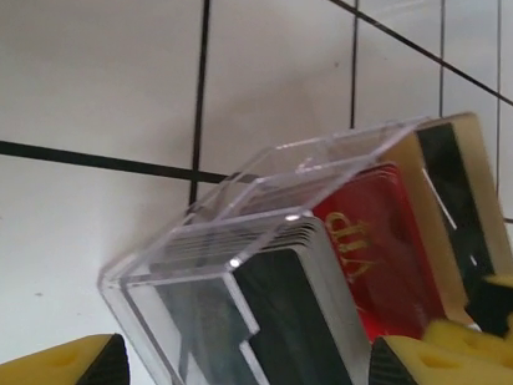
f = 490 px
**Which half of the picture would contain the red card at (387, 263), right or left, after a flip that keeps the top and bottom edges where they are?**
Left.

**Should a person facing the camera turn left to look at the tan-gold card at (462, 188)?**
Yes.

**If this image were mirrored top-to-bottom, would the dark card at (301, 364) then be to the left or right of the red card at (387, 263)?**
Left.

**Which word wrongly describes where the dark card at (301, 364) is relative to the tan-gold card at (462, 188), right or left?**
Right.

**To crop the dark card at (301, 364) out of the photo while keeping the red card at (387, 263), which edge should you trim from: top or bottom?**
Bottom.

